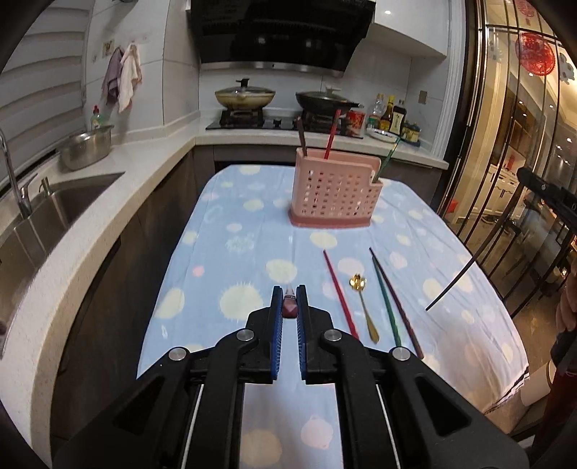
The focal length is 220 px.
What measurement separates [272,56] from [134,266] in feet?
4.235

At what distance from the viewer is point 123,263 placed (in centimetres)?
37.6

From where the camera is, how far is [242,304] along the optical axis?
29.5 cm

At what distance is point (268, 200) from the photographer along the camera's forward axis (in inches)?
20.72

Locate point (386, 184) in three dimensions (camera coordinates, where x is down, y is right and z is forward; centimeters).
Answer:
(-17.0, 33.4, 70.1)

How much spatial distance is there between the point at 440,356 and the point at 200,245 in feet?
1.442

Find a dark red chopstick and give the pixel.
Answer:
(289, 307)

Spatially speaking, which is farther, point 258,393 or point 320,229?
point 320,229

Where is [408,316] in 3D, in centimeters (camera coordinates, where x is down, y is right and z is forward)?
(12.9, 18.8, 29.7)

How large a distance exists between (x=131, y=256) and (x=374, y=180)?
574 mm

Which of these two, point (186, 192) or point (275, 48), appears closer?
point (186, 192)

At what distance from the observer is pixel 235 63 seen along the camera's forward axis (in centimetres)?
102.1

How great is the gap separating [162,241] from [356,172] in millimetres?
568

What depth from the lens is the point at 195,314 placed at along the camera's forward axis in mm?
269

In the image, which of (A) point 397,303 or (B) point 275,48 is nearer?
(A) point 397,303

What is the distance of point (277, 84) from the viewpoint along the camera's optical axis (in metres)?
1.184

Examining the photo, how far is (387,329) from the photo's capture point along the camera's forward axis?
279 mm

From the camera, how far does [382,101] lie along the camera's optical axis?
48.09 inches
